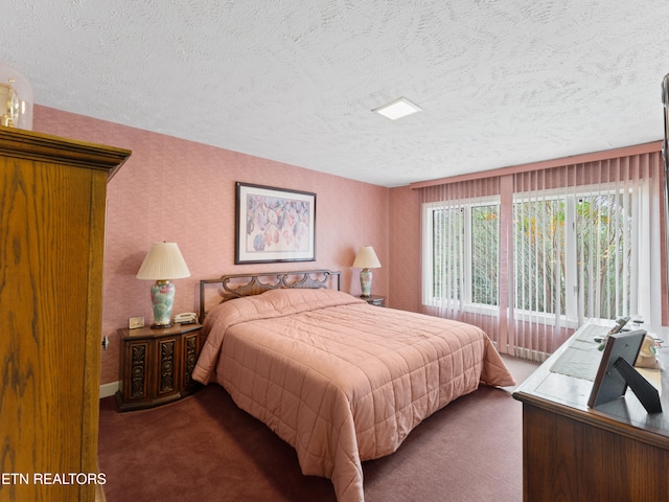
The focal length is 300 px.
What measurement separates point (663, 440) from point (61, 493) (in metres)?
1.61

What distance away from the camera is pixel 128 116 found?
2.59m

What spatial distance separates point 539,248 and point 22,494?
14.7ft

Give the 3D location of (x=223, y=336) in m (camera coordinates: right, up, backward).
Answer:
(-1.01, -0.77, -2.73)

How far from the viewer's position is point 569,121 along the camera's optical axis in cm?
258

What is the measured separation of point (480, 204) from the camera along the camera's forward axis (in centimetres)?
430

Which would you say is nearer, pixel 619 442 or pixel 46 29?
pixel 619 442

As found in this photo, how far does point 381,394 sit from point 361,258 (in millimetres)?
2823

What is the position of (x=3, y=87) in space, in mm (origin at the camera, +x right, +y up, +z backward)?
(-787, 389, -719)

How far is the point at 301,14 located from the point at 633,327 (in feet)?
9.36

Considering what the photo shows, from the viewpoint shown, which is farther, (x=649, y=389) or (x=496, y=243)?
(x=496, y=243)

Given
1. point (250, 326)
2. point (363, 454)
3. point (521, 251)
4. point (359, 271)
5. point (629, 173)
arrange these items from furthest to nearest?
point (359, 271) > point (521, 251) > point (629, 173) > point (250, 326) > point (363, 454)

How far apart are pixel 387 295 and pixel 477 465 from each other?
3.54 metres

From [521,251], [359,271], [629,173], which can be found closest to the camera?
[629,173]

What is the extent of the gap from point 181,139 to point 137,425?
8.49ft

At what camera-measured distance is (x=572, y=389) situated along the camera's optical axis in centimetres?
124

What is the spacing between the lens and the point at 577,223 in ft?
11.5

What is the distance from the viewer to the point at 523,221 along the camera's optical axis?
388 centimetres

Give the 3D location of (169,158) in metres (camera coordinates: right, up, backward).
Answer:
(-1.64, 0.92, -3.02)

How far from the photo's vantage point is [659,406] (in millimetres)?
1043

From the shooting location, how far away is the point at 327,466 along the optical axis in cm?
167

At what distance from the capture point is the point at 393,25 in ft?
4.96
